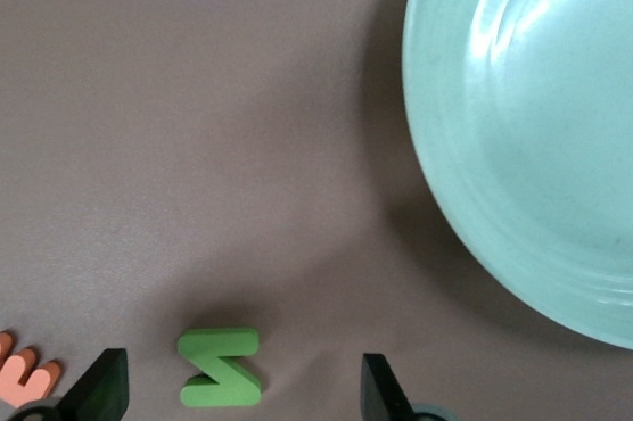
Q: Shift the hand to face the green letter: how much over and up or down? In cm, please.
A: left 0.8, down 0.8
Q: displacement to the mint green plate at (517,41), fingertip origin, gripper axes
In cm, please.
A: right 10.2, up 12.5, forward 1.1
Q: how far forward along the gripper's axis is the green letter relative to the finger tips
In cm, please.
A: 1.0
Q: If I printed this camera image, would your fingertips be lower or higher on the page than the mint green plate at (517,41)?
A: lower
